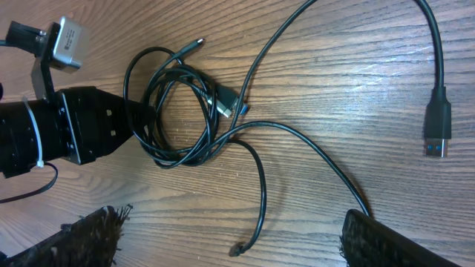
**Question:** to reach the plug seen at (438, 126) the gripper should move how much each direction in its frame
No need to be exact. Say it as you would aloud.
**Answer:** fourteen centimetres right, zero centimetres up and nine centimetres forward

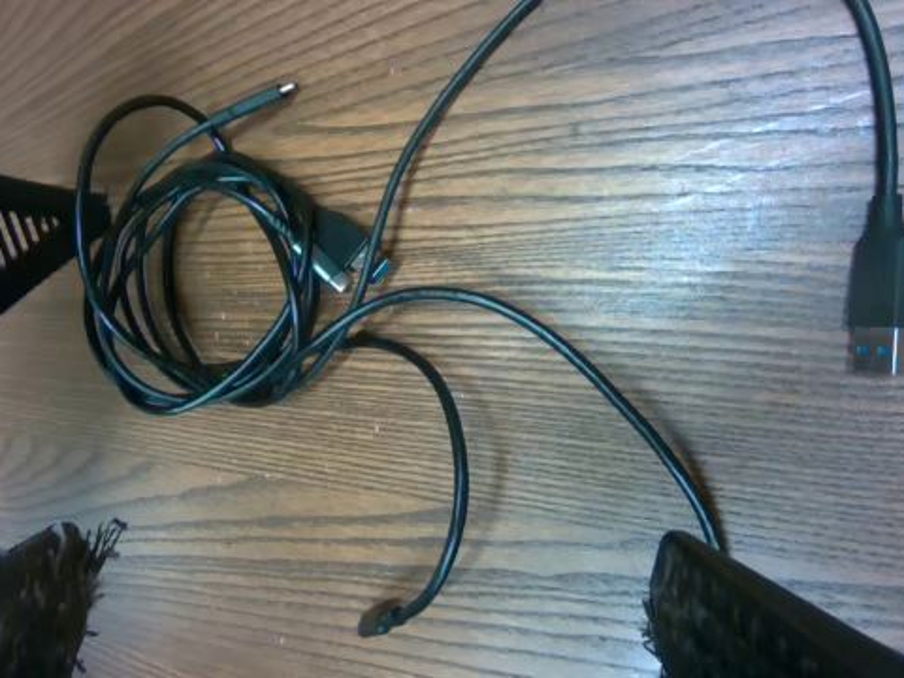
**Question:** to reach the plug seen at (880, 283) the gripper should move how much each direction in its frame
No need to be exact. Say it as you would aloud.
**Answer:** fourteen centimetres right, one centimetre up and nine centimetres forward

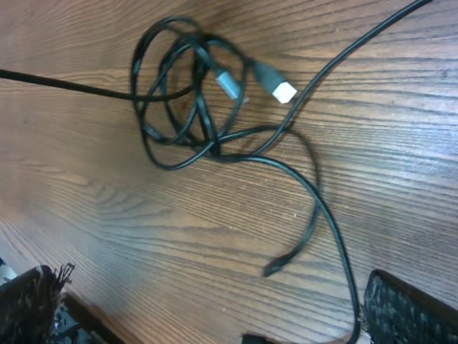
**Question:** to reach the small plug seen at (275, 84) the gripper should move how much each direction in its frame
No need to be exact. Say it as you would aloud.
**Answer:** five centimetres right, three centimetres up and twenty centimetres forward

